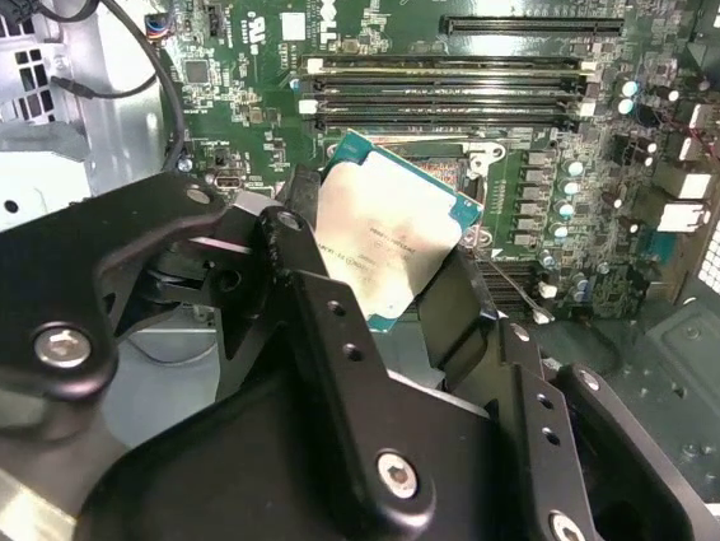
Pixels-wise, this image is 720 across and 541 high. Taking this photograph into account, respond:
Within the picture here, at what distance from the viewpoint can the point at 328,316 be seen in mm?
83

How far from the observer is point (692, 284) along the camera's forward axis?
30.2cm

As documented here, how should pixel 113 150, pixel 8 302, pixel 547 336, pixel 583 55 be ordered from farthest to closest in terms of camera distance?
pixel 547 336 → pixel 113 150 → pixel 583 55 → pixel 8 302

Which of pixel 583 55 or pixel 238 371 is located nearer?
pixel 238 371

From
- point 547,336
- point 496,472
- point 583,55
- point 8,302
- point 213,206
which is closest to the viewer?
point 8,302

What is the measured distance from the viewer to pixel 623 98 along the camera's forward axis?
0.28 metres

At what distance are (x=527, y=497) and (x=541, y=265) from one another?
0.28 metres

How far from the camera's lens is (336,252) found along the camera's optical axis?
0.478 ft

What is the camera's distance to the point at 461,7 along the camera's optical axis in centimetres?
25.6

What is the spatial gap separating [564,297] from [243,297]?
0.29m

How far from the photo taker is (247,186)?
0.30 metres

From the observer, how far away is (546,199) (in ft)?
1.02

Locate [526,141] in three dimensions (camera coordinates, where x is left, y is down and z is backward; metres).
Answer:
(-0.096, -0.075, -0.292)

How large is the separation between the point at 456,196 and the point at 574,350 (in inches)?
9.08

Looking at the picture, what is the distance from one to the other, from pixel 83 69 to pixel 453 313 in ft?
0.85

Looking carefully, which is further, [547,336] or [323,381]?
[547,336]

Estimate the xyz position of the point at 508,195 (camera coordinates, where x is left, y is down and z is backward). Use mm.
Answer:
(-90, -46, -308)

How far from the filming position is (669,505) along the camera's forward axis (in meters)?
0.09

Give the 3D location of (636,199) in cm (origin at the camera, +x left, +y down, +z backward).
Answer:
(-17.0, -4.4, -31.1)

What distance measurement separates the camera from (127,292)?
89mm

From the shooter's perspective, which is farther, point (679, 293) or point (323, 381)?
point (679, 293)

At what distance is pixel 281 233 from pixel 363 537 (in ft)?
0.21

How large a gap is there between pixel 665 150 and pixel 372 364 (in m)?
0.29
